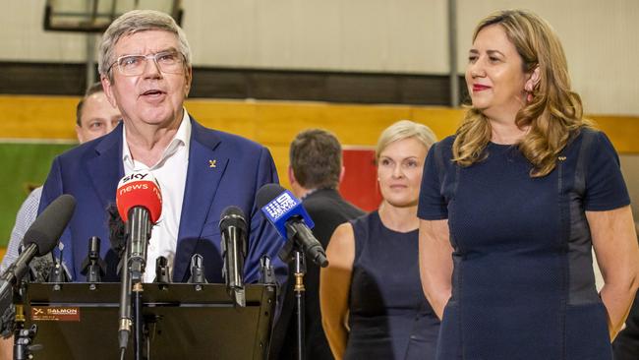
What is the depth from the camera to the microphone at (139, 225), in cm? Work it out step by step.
Edges: (128, 174), (146, 263)
True span across the line of sight ≈ 21.6 cm
Span in pixels = √((146 − 128)² + (263 − 174)²) = 91 px
Focal length ≈ 1050 px
Depth = focal length × true span / span in pixels = 1050 × 21.6 / 91 = 249.2 cm
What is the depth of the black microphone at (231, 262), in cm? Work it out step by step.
Edges: (236, 207), (236, 305)
True span across the line of sight ≈ 23.7 cm
Span in pixels = 305 − 207 = 98 px
Depth = focal length × true span / span in pixels = 1050 × 23.7 / 98 = 253.9 cm
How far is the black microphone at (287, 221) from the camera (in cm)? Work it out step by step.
Edges: (278, 184), (316, 264)
True span across the line of sight ≈ 22.5 cm
Span in pixels = √((316 − 278)² + (264 − 184)²) = 89 px
Depth = focal length × true span / span in pixels = 1050 × 22.5 / 89 = 265.4 cm
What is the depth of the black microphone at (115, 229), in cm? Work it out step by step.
Edges: (114, 203), (119, 255)
True span across the line of sight ≈ 13.3 cm
Span in pixels = √((119 − 114)² + (255 − 203)²) = 52 px
Depth = focal length × true span / span in pixels = 1050 × 13.3 / 52 = 268.6 cm
